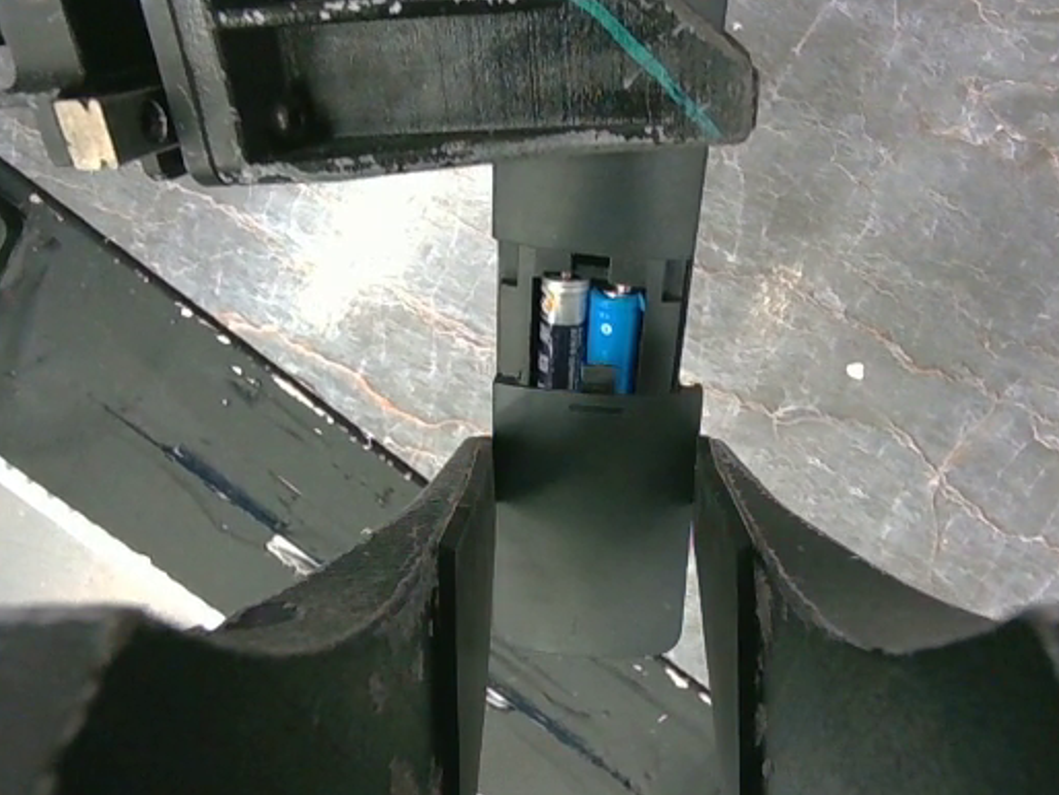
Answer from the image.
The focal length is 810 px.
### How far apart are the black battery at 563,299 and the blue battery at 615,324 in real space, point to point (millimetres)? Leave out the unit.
11

